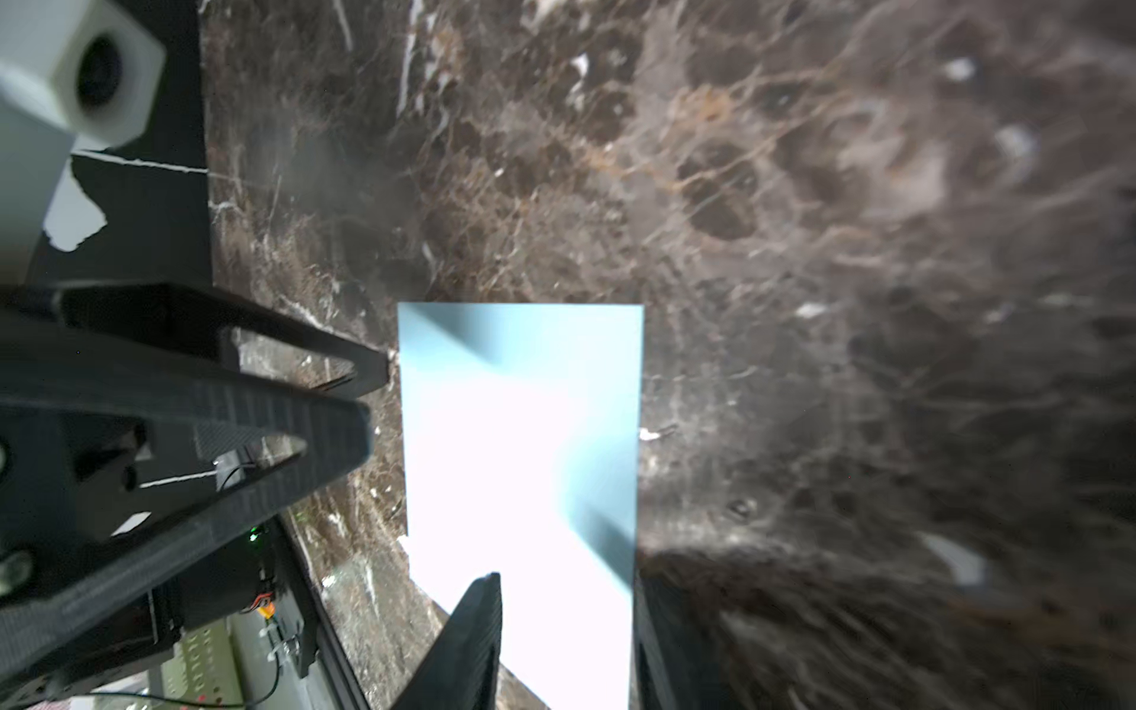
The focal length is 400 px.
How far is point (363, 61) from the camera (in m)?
0.168
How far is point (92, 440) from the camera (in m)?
0.107
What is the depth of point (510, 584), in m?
0.134
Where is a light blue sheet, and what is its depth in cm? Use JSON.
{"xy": [518, 376], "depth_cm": 12.2}
